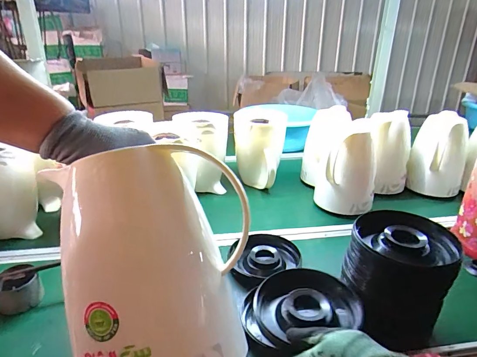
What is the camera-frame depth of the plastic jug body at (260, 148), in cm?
106.3
